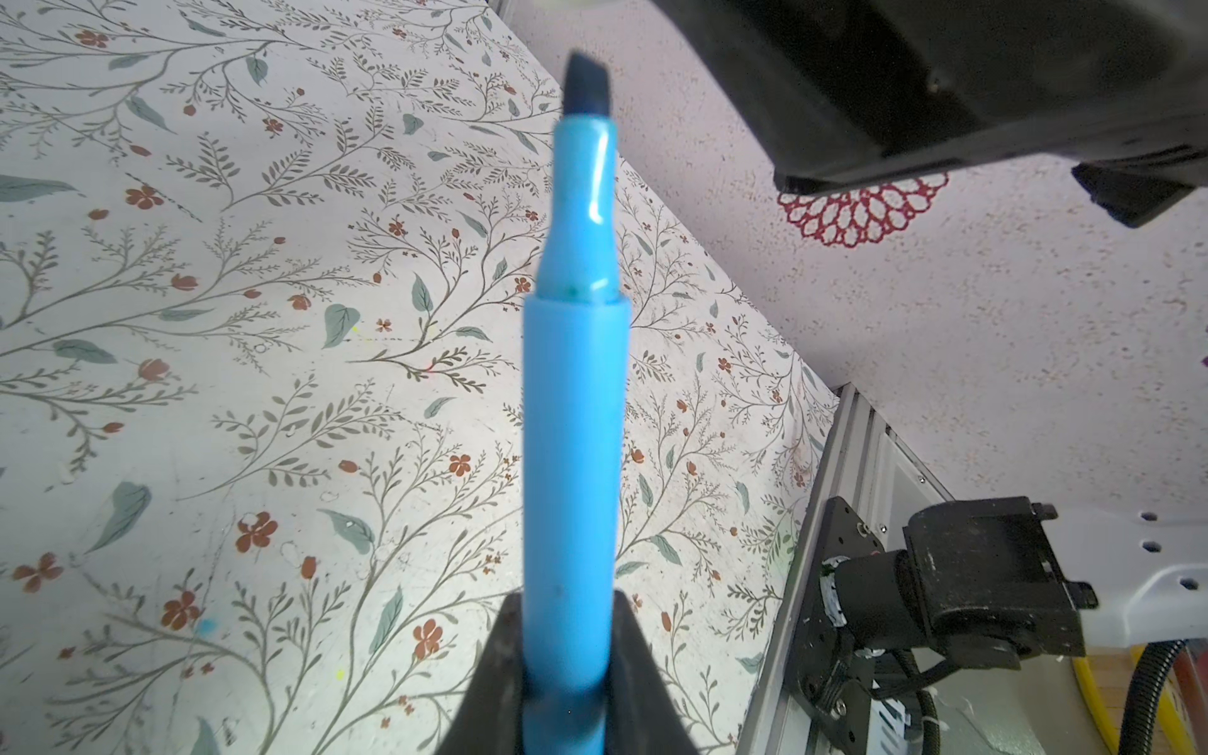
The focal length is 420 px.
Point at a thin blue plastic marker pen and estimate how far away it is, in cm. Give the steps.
Pixel: (576, 310)
Endpoints: (524, 403), (624, 405)
Apparent size = sqrt((624 - 524)^2 + (405 - 403)^2) = 100 px
True size ≈ 1.4 cm
Depth = focal length * true size / apparent size = 420 * 1.4 / 100 = 5.9 cm
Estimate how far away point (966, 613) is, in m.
0.27
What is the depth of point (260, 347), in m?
0.24
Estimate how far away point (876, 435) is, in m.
0.54
